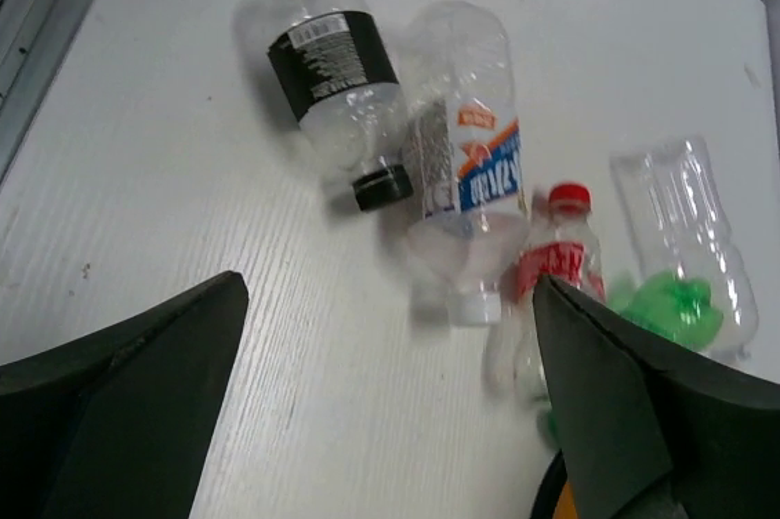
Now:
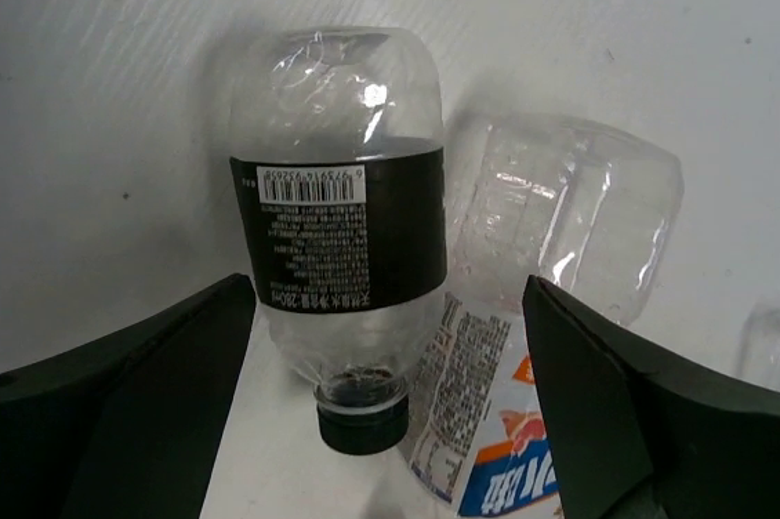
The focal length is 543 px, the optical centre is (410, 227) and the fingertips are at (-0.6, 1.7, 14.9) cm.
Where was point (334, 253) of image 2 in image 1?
[341, 57]
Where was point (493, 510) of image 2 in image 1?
[479, 199]
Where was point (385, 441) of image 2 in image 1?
[402, 191]
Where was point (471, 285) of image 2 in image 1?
[418, 104]
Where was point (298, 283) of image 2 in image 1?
[327, 79]
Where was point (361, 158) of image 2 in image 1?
[338, 11]
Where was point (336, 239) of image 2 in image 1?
[339, 50]
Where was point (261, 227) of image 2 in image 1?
[298, 63]
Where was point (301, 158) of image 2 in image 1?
[309, 18]
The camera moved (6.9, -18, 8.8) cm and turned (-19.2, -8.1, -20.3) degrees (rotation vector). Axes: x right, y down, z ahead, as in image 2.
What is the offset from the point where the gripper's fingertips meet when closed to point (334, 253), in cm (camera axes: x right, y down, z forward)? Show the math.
In image 1: (341, 57)
Lens distortion: small
Without the rotation = (341, 57) rotated by (19.2, 8.1, 20.3) degrees = (523, -175)
Parallax in y = -175 - 253 = -428 px
Pixels from centre = -175 - 227 = -402 px
Depth = (focal length * move down - pixels from centre * move ahead) / parallax = (543 * (-18) - (-402) * 8.8) / (-428) = (-9774 - (-3537.6)) / (-428) = -6236.4 / (-428) = 14.6 cm
Right of the camera = (x - centre x) * depth / focal length = (334 - 410) * 14.6 / 543 = -2.0 cm
Down from the camera = (y - centre y) * depth / focal length = (253 - 227) * 14.6 / 543 = 0.7 cm
From the fingertips = (right, down, depth) - fingertips = (-2.0, 0.7, 14.6) - (-0.6, 1.7, 14.9) = (-1.4, -1.0, -0.3) cm
Between the fingers? maybe
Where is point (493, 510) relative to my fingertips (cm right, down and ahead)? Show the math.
In image 1: (479, 199)
Lens distortion: small
Without the rotation = (479, 199) rotated by (19.2, 8.1, 20.3) degrees = (606, 50)
Parallax in y = 50 - 510 = -460 px
Pixels from centre = 50 - 227 = -177 px
Depth = (focal length * move down - pixels from centre * move ahead) / parallax = (543 * (-18) - (-177) * 8.8) / (-460) = (-9774 - (-1557.6)) / (-460) = -8216.4 / (-460) = 17.9 cm
Right of the camera = (x - centre x) * depth / focal length = (493 - 410) * 17.9 / 543 = 2.7 cm
Down from the camera = (y - centre y) * depth / focal length = (510 - 227) * 17.9 / 543 = 9.3 cm
From the fingertips = (right, down, depth) - fingertips = (2.7, 9.3, 17.9) - (-0.6, 1.7, 14.9) = (3.3, 7.6, 3.0) cm
Between the fingers? no
